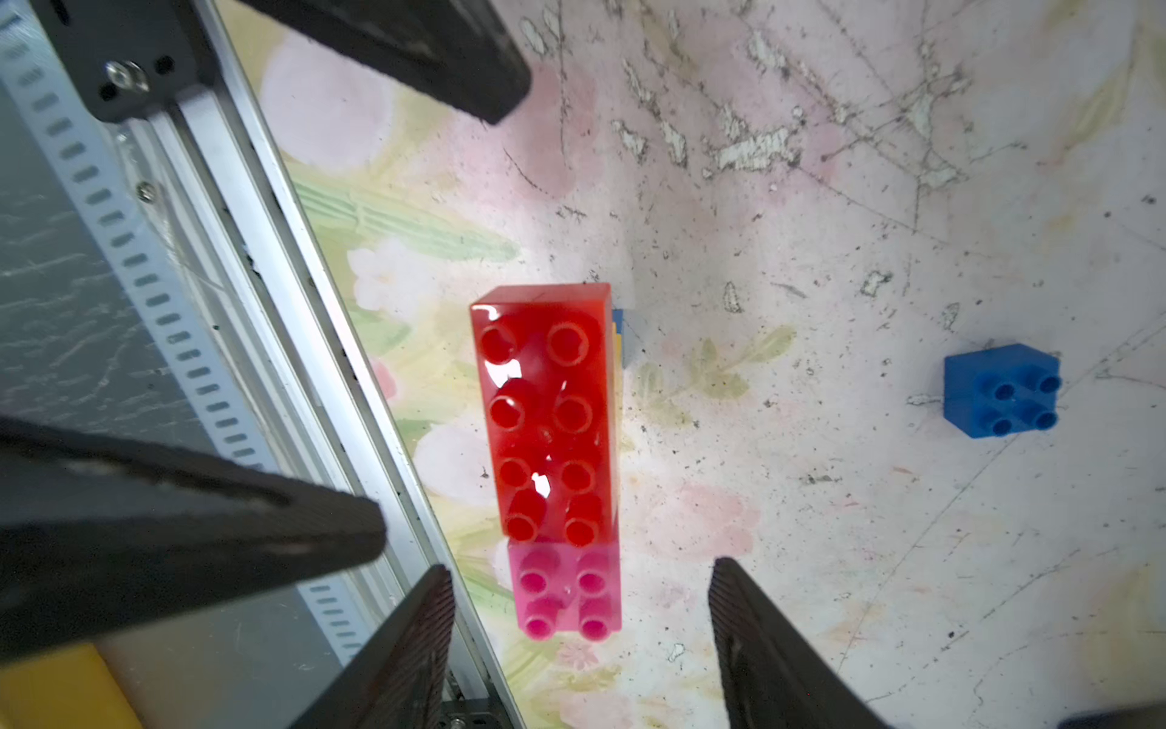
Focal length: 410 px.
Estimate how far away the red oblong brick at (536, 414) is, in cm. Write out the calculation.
Real size ≈ 3.1 cm
Opposite edges: (485, 418), (613, 410)
Apparent size = √((613 - 485)² + (418 - 410)²) = 128 px
Depth = focal length × real size / apparent size = 410 × 3.1 / 128 = 9.9 cm
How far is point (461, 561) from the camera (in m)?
0.282
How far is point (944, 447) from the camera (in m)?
0.210
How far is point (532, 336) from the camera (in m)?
0.094
